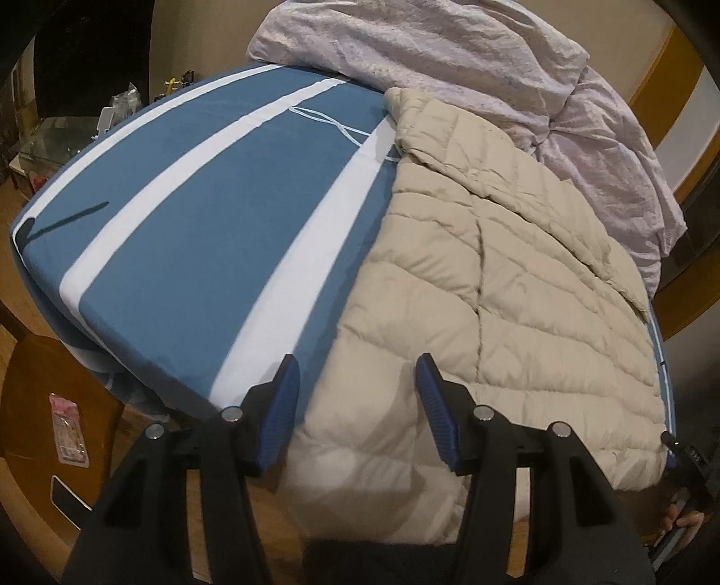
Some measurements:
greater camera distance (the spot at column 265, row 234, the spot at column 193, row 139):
The spot at column 193, row 139
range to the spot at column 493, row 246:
19.0 centimeters
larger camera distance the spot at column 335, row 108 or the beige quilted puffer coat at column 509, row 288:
The spot at column 335, row 108
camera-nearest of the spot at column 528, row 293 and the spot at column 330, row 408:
The spot at column 330, row 408
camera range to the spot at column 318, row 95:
31.5 centimeters
